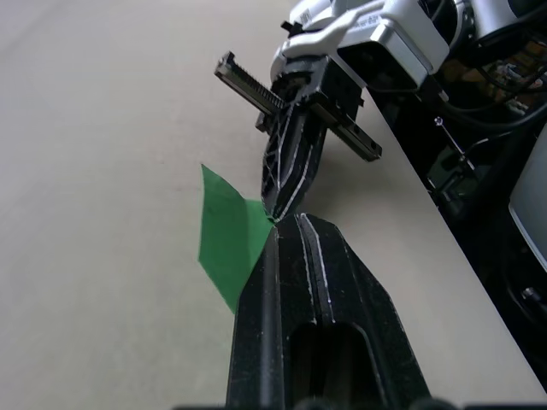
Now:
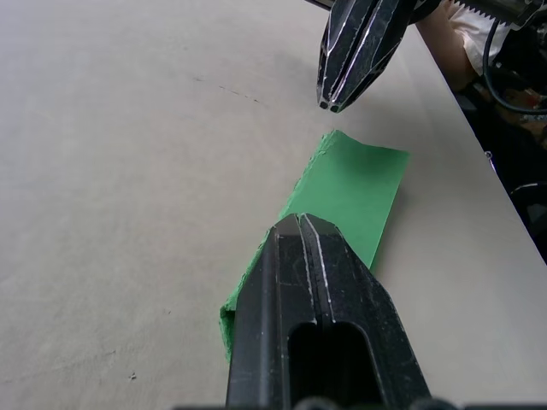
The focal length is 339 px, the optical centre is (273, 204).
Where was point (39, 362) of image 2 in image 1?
out of view
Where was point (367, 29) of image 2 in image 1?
[279, 148]
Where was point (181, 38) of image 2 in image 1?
[146, 164]
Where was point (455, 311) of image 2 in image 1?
hidden
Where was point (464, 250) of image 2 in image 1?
[384, 273]
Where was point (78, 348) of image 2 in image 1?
out of view
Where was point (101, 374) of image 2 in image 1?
out of view
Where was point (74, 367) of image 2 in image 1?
out of view
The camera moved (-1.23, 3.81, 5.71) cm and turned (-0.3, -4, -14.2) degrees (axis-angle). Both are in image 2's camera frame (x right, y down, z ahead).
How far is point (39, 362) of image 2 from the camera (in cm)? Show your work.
In image 1: out of view, so can't triangulate
Depth ≈ 7.1 cm
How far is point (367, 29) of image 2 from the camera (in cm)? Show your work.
In image 1: (279, 148)
Lens distortion: small
With the camera's turn undone = (279, 148) rotated by (0.3, 4, 14.2) degrees = (316, 152)
Parallax in y = 152 − 29 = 123 px
Pixels from centre = 152 − 204 = -52 px
Depth = (focal length × move down − pixels from centre × move ahead) ÷ parallax = (339 × 3.81 − (-52) × 5.71) ÷ 123 = (1291.59 − (-296.92)) ÷ 123 = 1588.51 ÷ 123 = 12.9 cm
